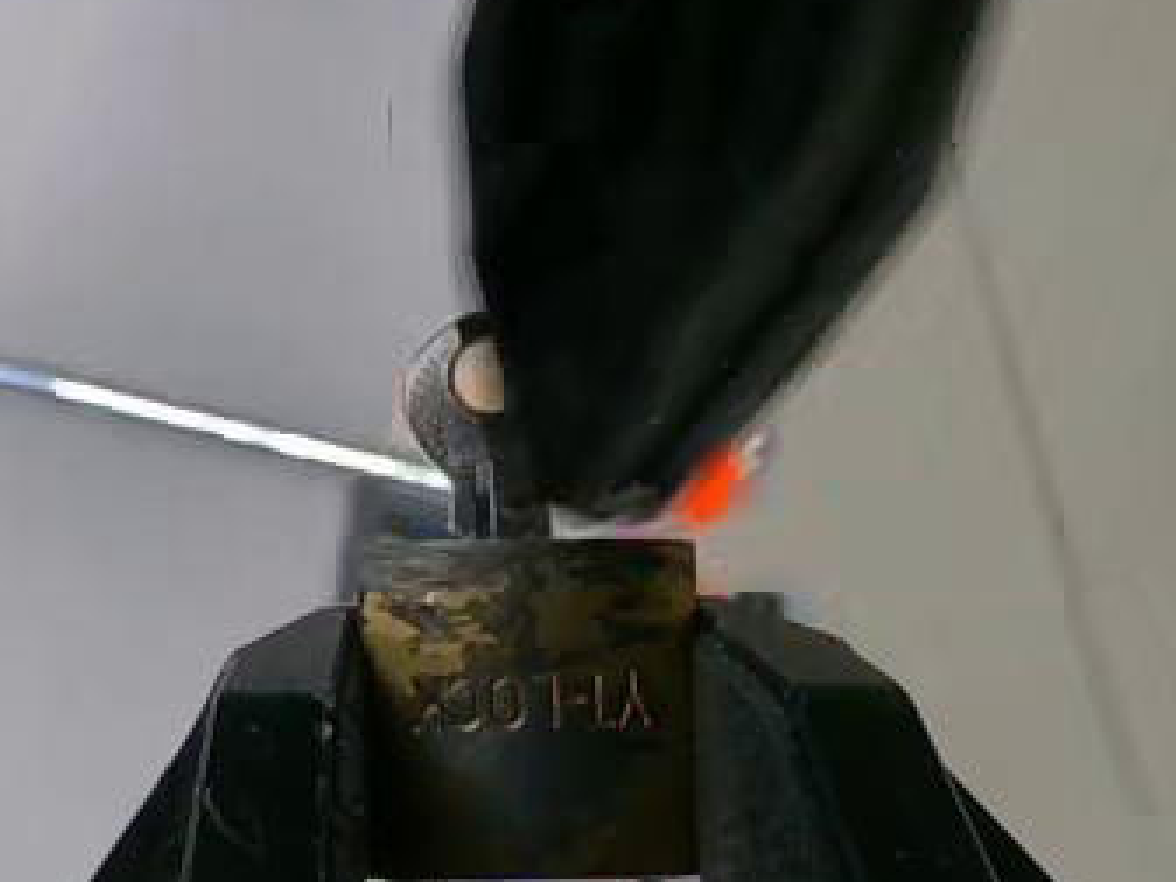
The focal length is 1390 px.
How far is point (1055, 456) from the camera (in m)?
0.337
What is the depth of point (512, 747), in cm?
9.5
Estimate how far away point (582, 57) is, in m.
0.082
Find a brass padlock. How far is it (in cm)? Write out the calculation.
Pixel: (526, 659)
Edge pixels: (528, 540), (528, 876)
Apparent span = 876 - 540 = 336 px
Actual span ≈ 2.3 cm
Depth = focal length · actual span / apparent span = 1390 · 2.3 / 336 = 9.5 cm
